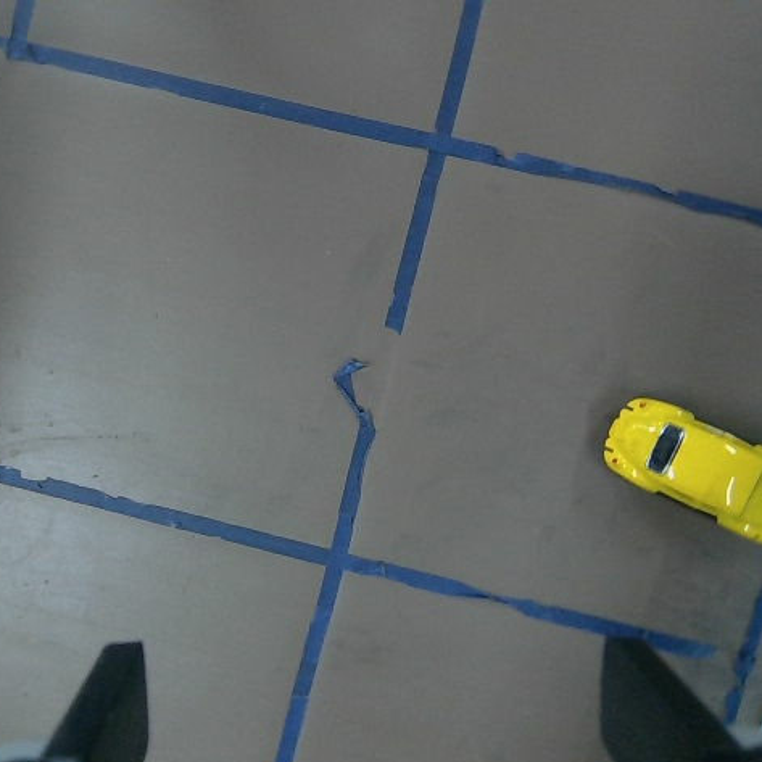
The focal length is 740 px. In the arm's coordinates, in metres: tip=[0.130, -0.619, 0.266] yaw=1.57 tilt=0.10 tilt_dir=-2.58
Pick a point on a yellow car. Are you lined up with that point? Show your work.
Yellow car: at (667, 451)
Where the gripper would land: (362, 485)
Gap right in the picture ≈ 0.157 m
Gap up in the picture ≈ 0.021 m
Picture right, in the arm's axes = (cos(yaw), sin(yaw)) = (cos(1.57), sin(1.57)) = (0.001, 1.000)
Picture up, in the arm's axes = (-sin(yaw), cos(yaw)) = (-1.000, 0.001)
Move = gap right × picture right + gap up × picture up = 0.157 × (0.001, 1.000) + 0.021 × (-1.000, 0.001) = (-0.021, 0.157) m
New position = tip + move = (0.130, -0.619) + (-0.021, 0.157) = (0.109, -0.462) m
Distance to move = √((-0.021)² + 0.157²) = 0.158 m
Lined up (within 0.02 m)? 0.158 ≥ 0.02, so no
